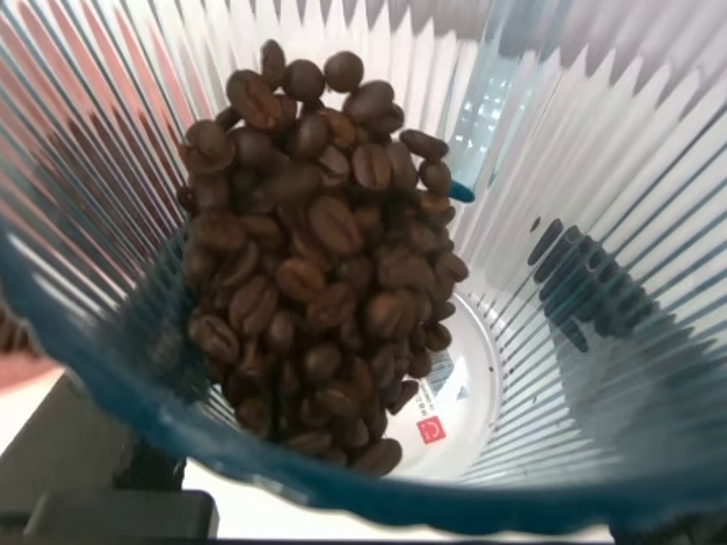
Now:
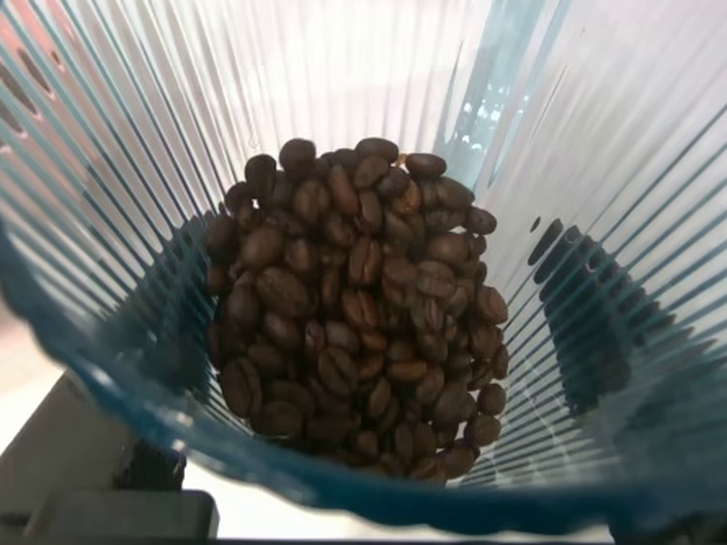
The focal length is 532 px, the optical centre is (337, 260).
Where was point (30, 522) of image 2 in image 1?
on the gripper
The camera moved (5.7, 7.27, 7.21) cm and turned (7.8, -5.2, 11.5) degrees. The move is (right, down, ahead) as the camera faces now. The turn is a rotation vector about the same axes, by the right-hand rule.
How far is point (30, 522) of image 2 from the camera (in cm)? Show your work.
Match in image 1: it moves with the camera, so can't triangulate
Depth ~ 6.1 cm
